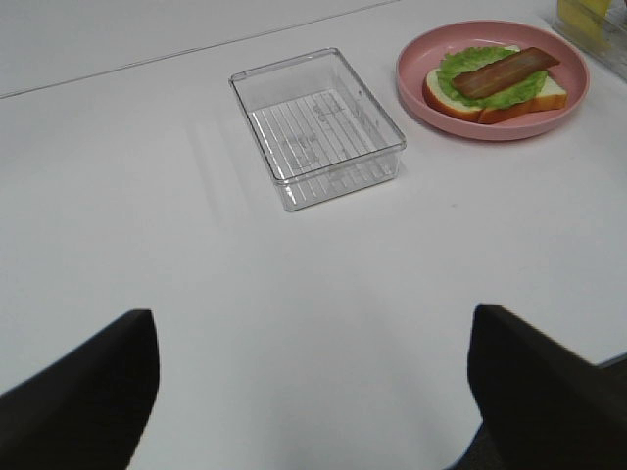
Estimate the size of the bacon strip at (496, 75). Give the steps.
Actual size ≈ 11.6 cm
Edges: (459, 90), (550, 55)
Size in pixels = √((550 - 459)² + (90 - 55)²) = 97 px
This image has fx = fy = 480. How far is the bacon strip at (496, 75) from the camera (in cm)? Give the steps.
Depth = focal length × actual size / size in pixels = 480 × 11.6 / 97 = 57.4 cm
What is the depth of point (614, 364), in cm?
36.7
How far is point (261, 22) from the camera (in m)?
0.724
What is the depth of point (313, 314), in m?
0.400
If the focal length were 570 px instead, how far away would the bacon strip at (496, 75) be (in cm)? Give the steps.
Depth = focal length × actual size / size in pixels = 570 × 11.6 / 97 = 68.2 cm
